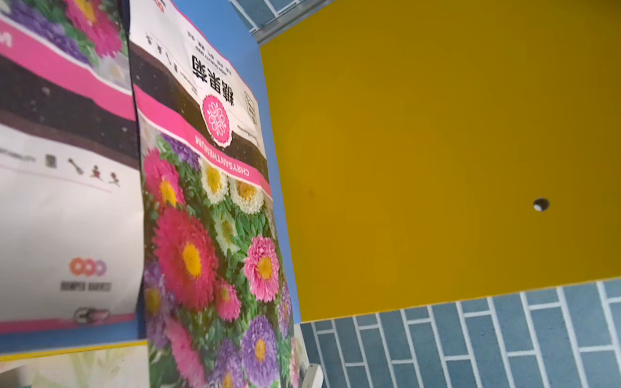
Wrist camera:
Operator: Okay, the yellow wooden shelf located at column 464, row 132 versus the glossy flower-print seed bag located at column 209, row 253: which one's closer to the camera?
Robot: the glossy flower-print seed bag
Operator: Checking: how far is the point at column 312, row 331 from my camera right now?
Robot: around 61.8cm
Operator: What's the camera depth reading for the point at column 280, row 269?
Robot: around 17.8cm
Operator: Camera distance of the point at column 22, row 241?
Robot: around 5.6cm
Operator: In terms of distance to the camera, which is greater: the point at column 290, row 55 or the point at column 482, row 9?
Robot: the point at column 290, row 55
